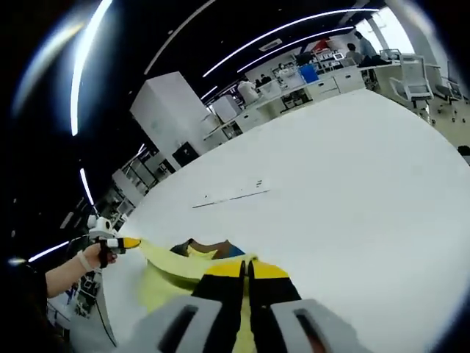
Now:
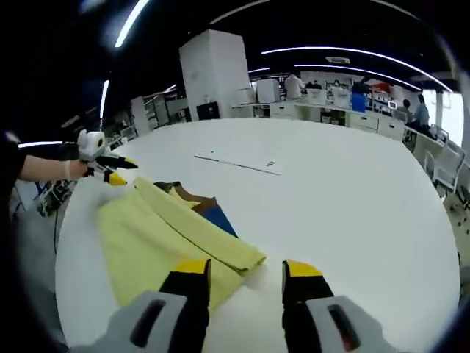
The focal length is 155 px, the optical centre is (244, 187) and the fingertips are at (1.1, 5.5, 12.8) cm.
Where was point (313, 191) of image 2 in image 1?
[307, 190]
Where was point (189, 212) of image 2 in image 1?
[211, 262]
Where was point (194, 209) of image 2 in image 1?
[215, 257]
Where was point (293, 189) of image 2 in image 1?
[288, 198]
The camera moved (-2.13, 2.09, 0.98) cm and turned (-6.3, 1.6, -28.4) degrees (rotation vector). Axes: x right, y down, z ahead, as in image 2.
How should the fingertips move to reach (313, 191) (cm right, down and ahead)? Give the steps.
Same point in image 1: (307, 190)
Lens distortion: too large to triangulate
Estimated depth ~ 24.5 cm
Right of the camera ~ 11.7 cm
Down from the camera ~ 0.7 cm
Offset = (right, down, depth) - fingertips = (11.7, 0.7, 24.5) - (1.1, 5.5, 12.8) = (10.6, -4.8, 11.7) cm
Between the fingers? no
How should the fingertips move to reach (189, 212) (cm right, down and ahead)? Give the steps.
Same point in image 1: (211, 262)
Lens distortion: small
Corrected for the turn = (211, 262) rotated by (6.3, -1.6, 28.4) degrees = (181, 219)
Parallax in x = 181 - 189 = -8 px, too small to triangulate
Estimated depth ~ 22.2 cm
Right of the camera ~ -8.3 cm
Down from the camera ~ 3.8 cm
Offset = (right, down, depth) - fingertips = (-8.3, 3.8, 22.2) - (1.1, 5.5, 12.8) = (-9.4, -1.7, 9.4) cm
Between the fingers? no
